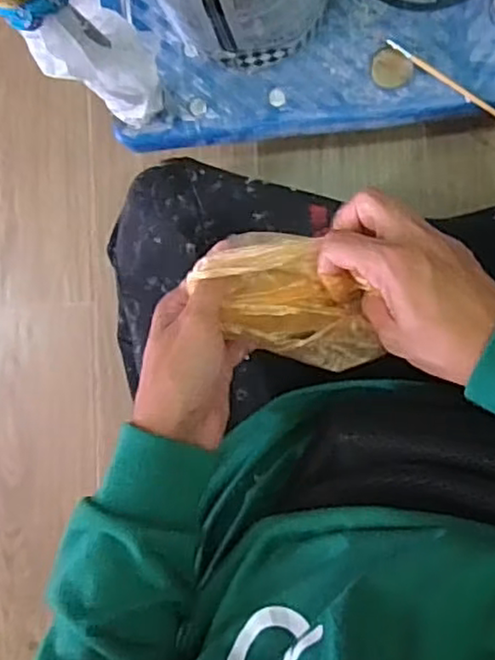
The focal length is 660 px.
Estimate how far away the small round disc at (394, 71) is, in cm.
63.4
